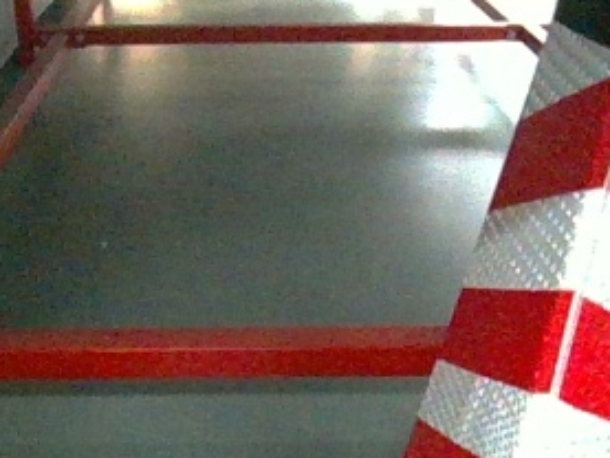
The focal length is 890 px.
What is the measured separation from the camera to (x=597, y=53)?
0.520 m

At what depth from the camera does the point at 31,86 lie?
168.4 centimetres

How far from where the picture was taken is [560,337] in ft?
1.773

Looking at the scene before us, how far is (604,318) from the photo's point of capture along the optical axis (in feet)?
1.755

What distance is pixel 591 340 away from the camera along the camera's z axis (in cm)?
53.9

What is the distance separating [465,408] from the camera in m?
0.641

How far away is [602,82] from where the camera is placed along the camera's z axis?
0.512m
